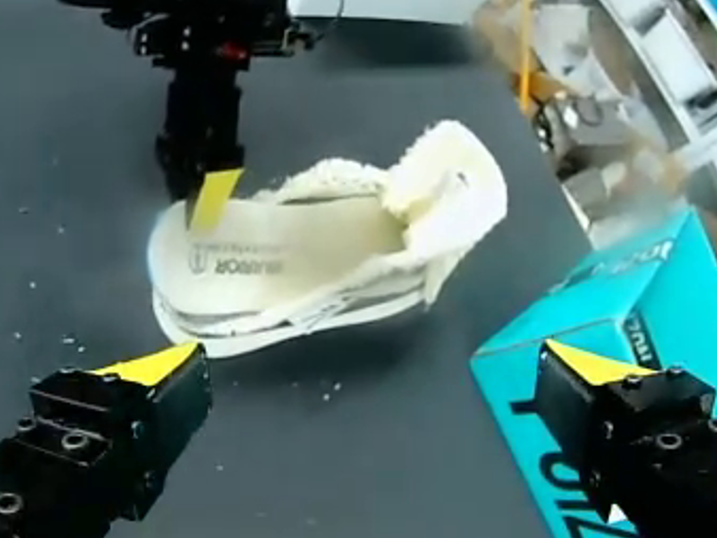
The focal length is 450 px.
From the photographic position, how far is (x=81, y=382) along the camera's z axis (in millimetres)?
74

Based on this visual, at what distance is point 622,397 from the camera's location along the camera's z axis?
0.08 meters

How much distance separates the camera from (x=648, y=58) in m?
1.61

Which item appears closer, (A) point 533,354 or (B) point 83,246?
(B) point 83,246

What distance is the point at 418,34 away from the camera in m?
0.52

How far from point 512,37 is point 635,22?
672 mm

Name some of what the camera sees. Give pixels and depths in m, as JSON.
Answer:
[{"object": "insole", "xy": [291, 257], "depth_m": 0.278}]

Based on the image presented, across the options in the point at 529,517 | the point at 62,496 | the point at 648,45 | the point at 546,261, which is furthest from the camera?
the point at 648,45

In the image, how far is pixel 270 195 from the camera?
0.904 feet

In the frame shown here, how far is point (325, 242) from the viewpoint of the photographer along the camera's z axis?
289mm

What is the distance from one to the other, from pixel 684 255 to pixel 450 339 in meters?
0.32

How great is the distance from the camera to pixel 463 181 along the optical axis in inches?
11.49

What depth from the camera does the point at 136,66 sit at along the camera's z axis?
0.32 meters

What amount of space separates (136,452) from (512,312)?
1.363 feet

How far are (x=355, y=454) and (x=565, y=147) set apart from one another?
5.115ft

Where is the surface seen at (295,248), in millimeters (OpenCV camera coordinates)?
(-39, -12, 280)

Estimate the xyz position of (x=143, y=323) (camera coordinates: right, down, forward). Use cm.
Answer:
(-14.3, 4.0, 27.5)

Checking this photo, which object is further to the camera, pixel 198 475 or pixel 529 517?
pixel 529 517
